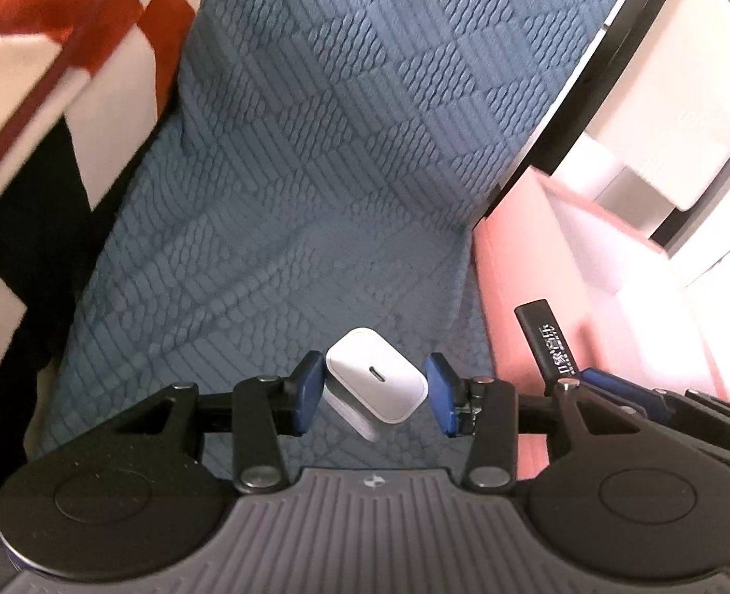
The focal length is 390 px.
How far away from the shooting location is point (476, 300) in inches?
15.40

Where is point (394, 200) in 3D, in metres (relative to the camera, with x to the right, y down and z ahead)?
(0.031, -0.102, 0.409)

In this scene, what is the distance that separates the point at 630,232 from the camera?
0.432m

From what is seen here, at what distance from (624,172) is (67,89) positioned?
0.793m

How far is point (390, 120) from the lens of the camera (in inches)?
13.59

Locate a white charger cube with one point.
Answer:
[375, 382]

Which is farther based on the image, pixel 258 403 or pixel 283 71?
pixel 283 71

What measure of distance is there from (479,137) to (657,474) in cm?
36.8

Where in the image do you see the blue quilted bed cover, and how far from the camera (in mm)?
[315,164], 366 mm

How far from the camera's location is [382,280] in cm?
36.0

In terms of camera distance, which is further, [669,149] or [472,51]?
[669,149]

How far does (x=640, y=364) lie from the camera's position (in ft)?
1.476

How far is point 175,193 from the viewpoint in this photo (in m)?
0.302

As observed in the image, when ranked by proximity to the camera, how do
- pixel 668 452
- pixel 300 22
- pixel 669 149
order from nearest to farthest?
1. pixel 668 452
2. pixel 300 22
3. pixel 669 149

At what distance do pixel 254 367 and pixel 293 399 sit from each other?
174mm

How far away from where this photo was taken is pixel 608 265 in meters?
0.478

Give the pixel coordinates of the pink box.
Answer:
[511, 308]

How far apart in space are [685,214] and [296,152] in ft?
1.886

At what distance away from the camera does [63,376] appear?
0.192m

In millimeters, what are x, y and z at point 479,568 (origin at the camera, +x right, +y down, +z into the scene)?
(15, 38, 42)
